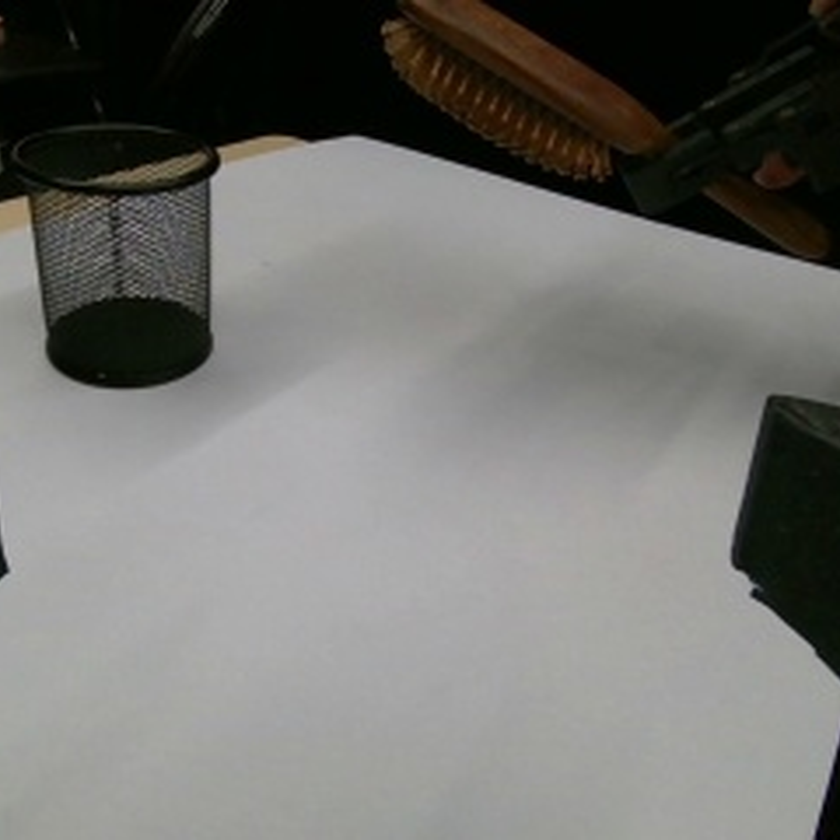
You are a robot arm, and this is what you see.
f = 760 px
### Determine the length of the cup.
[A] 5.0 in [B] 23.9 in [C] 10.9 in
A

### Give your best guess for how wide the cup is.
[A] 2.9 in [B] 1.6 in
A

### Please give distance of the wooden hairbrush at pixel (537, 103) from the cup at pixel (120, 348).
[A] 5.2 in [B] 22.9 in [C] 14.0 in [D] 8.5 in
D

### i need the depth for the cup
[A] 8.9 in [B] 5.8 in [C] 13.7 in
C

